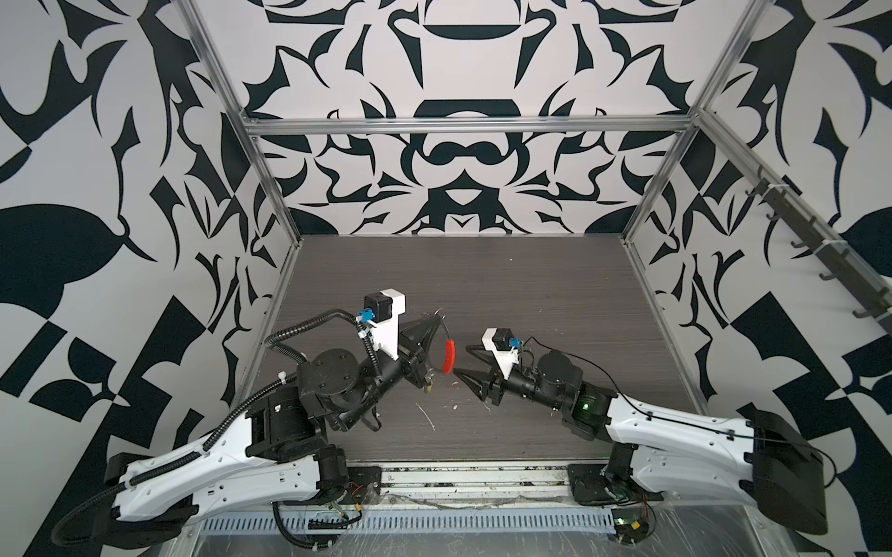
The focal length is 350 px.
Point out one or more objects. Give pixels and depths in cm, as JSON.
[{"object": "aluminium base rail", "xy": [405, 482], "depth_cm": 76.3}, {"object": "aluminium horizontal frame bar", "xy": [501, 124], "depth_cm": 93.2}, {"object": "white slotted cable duct", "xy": [491, 518], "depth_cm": 71.9}, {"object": "green lit circuit board", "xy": [631, 525], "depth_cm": 71.0}]
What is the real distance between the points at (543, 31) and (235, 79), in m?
0.753
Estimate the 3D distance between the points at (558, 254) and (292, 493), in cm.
101.1
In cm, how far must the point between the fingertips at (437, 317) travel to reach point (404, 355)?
10.7
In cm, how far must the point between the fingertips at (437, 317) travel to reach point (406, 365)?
10.8
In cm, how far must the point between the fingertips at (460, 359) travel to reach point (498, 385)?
11.2
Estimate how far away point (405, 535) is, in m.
0.695
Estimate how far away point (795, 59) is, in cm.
68.3
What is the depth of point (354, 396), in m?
0.411
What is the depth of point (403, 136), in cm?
100.3
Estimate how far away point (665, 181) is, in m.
1.074
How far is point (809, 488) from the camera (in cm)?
43.3
